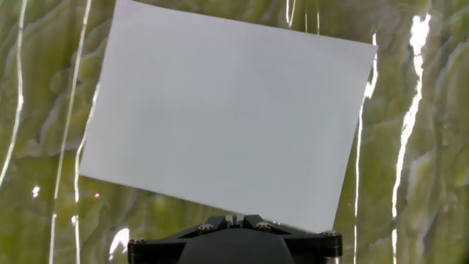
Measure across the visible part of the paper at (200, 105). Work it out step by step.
Physical size ≈ 29.9 cm
Opposite edges: (100, 83), (351, 140)
Size in pixels = √((351 - 100)² + (140 - 83)²) = 257 px
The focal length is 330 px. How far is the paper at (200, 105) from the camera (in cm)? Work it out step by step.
Depth = focal length × physical size / size in pixels = 330 × 29.9 / 257 = 38.4 cm
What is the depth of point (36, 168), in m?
0.397
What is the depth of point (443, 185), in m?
0.370
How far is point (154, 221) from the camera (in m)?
0.388
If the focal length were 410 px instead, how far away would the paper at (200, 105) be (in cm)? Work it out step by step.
Depth = focal length × physical size / size in pixels = 410 × 29.9 / 257 = 47.7 cm
